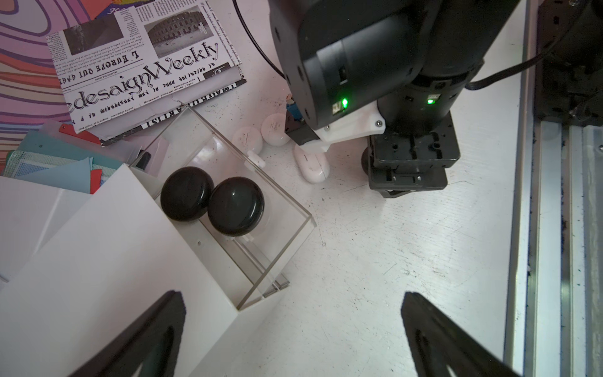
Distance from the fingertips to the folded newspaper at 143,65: forty-one centimetres.
